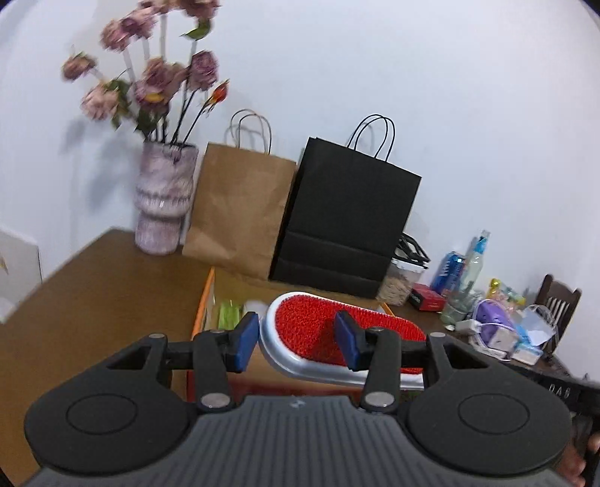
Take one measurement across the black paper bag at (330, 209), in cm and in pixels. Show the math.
Actual span ≈ 25.9 cm
Edge pixels: (289, 199), (403, 229)
Span in the image = √((403 - 289)² + (229 - 199)²) = 118 px
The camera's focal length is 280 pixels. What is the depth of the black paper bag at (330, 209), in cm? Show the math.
Depth = focal length × actual span / span in the image = 280 × 25.9 / 118 = 61.5 cm
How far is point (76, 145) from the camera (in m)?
0.54
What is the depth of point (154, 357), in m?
0.08
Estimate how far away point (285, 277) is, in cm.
60.7
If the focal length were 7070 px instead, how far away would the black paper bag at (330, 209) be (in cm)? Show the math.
Depth = focal length × actual span / span in the image = 7070 × 25.9 / 118 = 1551.8 cm
